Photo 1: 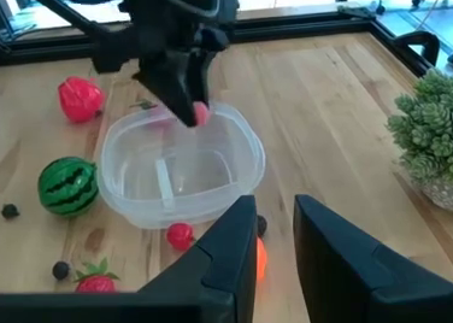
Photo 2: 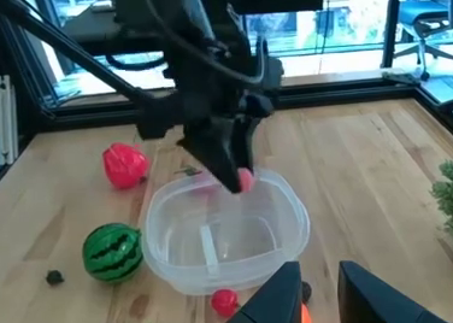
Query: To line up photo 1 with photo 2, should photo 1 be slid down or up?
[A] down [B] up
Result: A
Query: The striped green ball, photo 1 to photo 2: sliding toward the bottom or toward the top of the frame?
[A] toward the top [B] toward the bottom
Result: B
